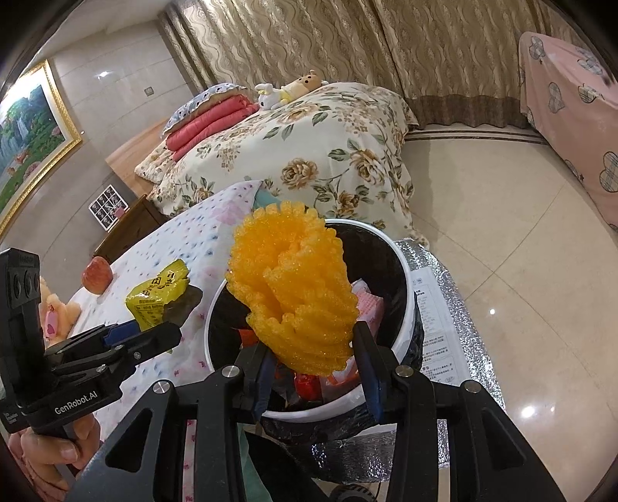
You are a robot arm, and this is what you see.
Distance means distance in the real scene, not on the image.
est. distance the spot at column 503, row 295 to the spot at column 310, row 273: 69.9 cm
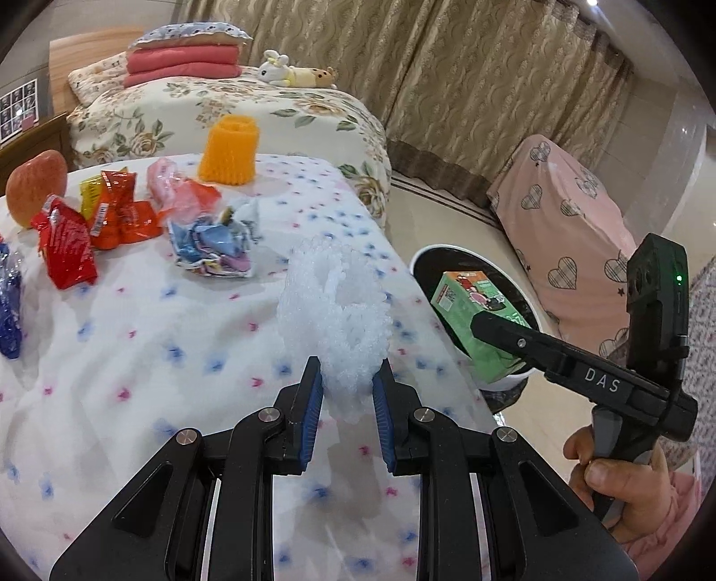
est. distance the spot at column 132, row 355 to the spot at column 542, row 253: 175.1 cm
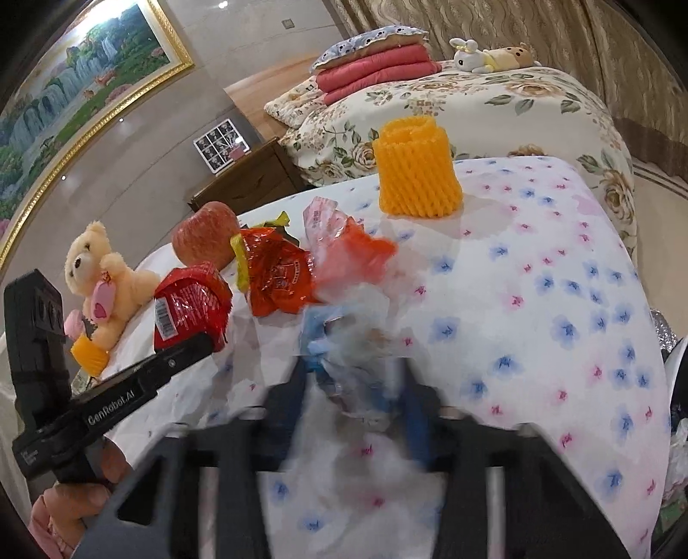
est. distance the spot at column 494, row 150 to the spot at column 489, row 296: 65.5 cm
